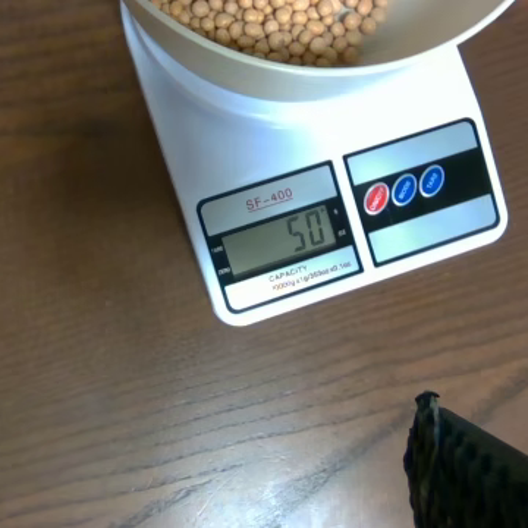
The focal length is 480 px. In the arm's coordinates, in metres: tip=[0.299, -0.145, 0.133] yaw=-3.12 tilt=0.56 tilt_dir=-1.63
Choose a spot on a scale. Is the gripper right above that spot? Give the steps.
Scale: pixel (346, 220)
Where the gripper would land: (186, 363)
Offset right in the image ~ 0.074 m
Offset up in the image ~ 0.068 m
Image right, in the arm's axes = (cos(yaw), sin(yaw)) = (cos(-3.12), sin(-3.12)) = (-1.000, -0.022)
Image up, in the arm's axes = (-sin(yaw), cos(yaw)) = (0.022, -1.000)
Move = offset right * image right + offset up * image up = 0.074 * (-1.000, -0.022) + 0.068 * (0.022, -1.000) = (-0.073, -0.070) m
New position = tip + move = (0.299, -0.145) + (-0.073, -0.070) = (0.226, -0.215) m
Length of the move = sqrt((-0.073)**2 + (-0.070)**2) = 0.101 m
Lined up (within 0.02 m)? 0.101 >= 0.02, so no
